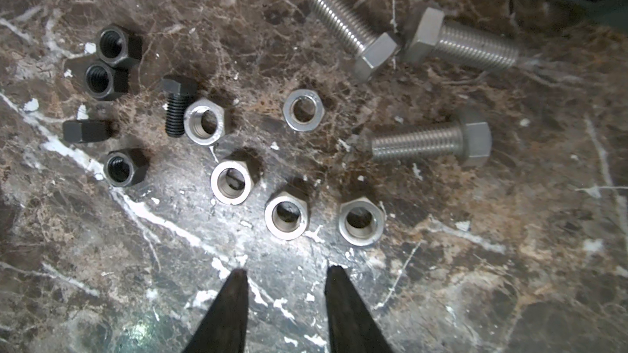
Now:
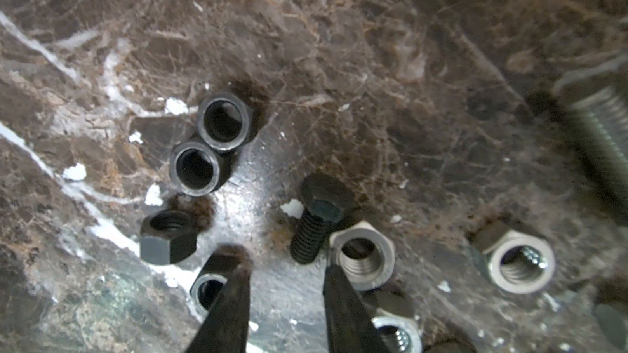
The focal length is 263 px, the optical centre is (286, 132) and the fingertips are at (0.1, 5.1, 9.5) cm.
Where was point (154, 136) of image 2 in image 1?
[79, 71]
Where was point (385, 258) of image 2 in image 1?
[218, 118]
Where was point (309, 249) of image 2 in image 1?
[175, 124]
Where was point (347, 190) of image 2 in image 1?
[200, 84]
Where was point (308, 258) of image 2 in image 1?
[178, 131]
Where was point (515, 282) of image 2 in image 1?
[304, 123]
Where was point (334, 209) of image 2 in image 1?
[174, 85]
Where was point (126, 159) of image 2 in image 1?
[63, 89]
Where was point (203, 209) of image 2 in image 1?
[114, 117]
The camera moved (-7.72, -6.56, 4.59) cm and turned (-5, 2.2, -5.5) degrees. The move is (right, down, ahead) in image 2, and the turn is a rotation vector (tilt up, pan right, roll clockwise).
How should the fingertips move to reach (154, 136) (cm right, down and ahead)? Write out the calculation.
Same point in image 1: (79, 71)
Lens distortion: small
Corrected for the turn = (79, 71) rotated by (5, -2.2, 5.5) degrees = (64, 22)
Disparity in y = 22 - 136 = -114 px
Pixels from centre = 22 - 132 = -110 px
Depth = (focal length · move down - pixels from centre · move ahead) / disparity = (263 · (-6.56) - (-110) · 4.59) / (-114) = (-1725.28 - (-504.9)) / (-114) = -1220.38 / (-114) = 10.7 cm
Right of the camera = (x - centre x) · depth / focal length = (154 - 286) · 10.7 / 263 = -5.4 cm
Down from the camera = (y - centre y) · depth / focal length = (136 - 132) · 10.7 / 263 = 0.2 cm
Offset = (right, down, depth) - fingertips = (-5.4, 0.2, 10.7) - (0.1, 5.1, 9.5) = (-5.5, -4.9, 1.2) cm
Is that point where the fingertips would close? no
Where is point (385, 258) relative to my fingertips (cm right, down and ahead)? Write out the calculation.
Same point in image 1: (218, 118)
Lens distortion: small
Corrected for the turn = (218, 118) rotated by (5, -2.2, 5.5) degrees = (209, 87)
Disparity in x = 209 - 385 = -176 px
Pixels from centre = 209 - 286 = -77 px
Depth = (focal length · move right - pixels from centre · move ahead) / disparity = (263 · (-7.72) - (-77) · 4.59) / (-176) = (-2030.36 - (-353.43)) / (-176) = -1676.93 / (-176) = 9.5 cm
Right of the camera ≈ 3.6 cm
Down from the camera ≈ 4.2 cm
Offset = (right, down, depth) - fingertips = (3.6, 4.2, 9.5) - (0.1, 5.1, 9.5) = (3.5, -0.9, 0.0) cm
Is that point where the fingertips would close? maybe
